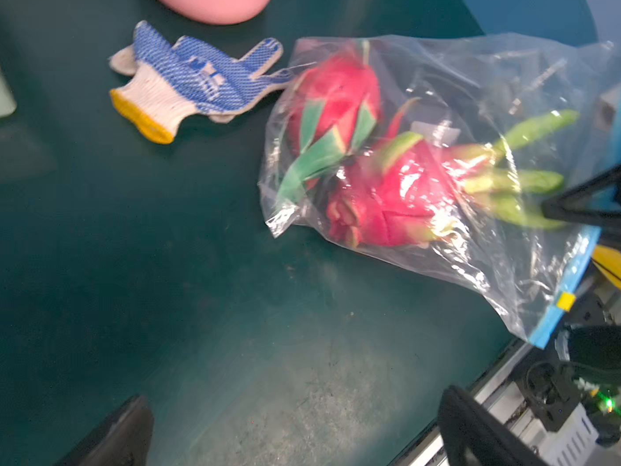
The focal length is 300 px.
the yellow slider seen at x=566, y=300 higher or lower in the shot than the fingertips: Higher.
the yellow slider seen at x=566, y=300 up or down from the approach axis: Down.
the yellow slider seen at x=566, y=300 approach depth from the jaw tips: 115 mm.
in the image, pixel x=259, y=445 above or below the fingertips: Below.
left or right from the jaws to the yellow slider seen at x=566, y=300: Right.
